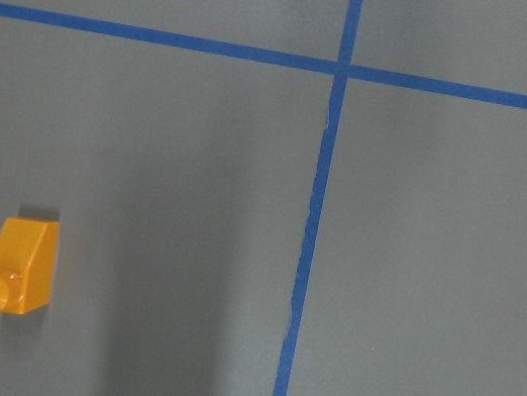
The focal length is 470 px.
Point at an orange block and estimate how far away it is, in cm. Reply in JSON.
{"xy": [14, 285], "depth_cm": 31.6}
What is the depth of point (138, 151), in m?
0.358
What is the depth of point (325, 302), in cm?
35.4
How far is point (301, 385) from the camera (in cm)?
35.3
